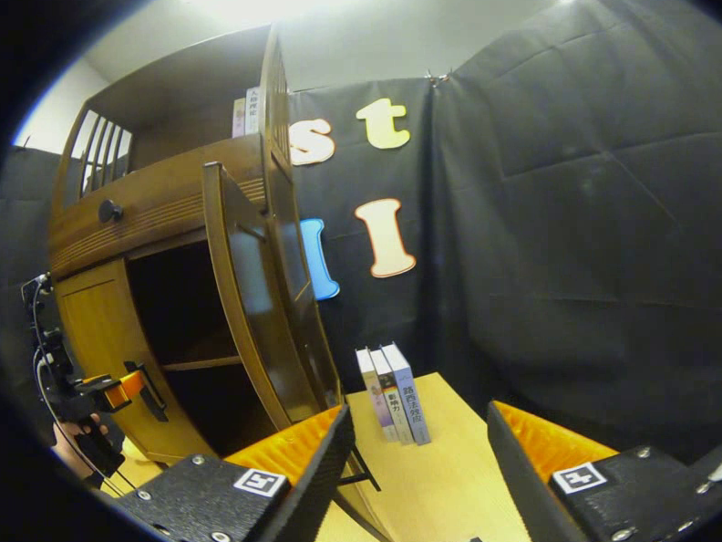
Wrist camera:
Operator: How much distance separates the camera from the surface at (x=520, y=121)?
Robot: Along the camera's viewing axis, the surface at (x=520, y=121) is 64.8 cm out.
Operator: what's the real distance the surface at (x=541, y=104) to the surface at (x=489, y=283)
Robot: A straight line from the surface at (x=541, y=104) to the surface at (x=489, y=283) would be 63.8 cm long.
Operator: what is distance of the surface at (x=489, y=283) to the camera
Robot: From where the picture was taken, the surface at (x=489, y=283) is about 81.7 cm away.
Operator: Determine the distance from the surface at (x=520, y=121) to the surface at (x=503, y=64).
Robot: A string stretched from the surface at (x=520, y=121) to the surface at (x=503, y=64) would measure 31.6 cm.
Operator: Could you estimate how far the surface at (x=572, y=247) is from the camera?
Robot: The z-distance from the camera to the surface at (x=572, y=247) is 53.7 cm.
